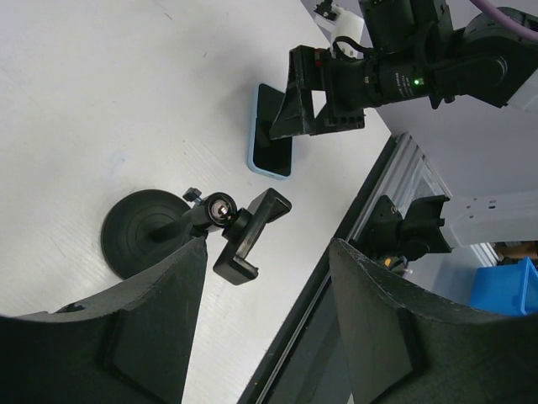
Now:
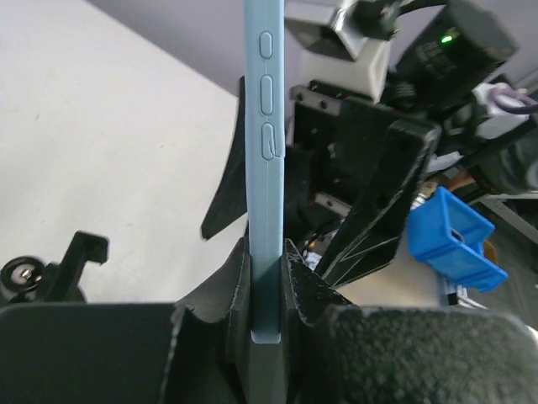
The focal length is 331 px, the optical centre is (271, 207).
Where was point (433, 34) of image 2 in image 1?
moved
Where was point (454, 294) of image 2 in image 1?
hidden
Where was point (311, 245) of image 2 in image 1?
[389, 264]
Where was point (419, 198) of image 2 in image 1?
[493, 257]
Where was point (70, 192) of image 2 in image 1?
[212, 135]
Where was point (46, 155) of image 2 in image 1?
[203, 93]
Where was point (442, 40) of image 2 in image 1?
moved
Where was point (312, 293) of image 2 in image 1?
on the gripper
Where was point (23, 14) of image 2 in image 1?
out of view
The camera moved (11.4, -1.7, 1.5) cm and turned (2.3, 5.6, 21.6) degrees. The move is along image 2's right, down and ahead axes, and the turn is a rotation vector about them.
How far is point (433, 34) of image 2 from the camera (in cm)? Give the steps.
Same point in image 1: it moved, so can't triangulate
Depth by eye ≈ 20.9 cm
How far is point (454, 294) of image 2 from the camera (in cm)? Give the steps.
Same point in image 1: hidden, so can't triangulate
Depth by eye ≈ 78.5 cm
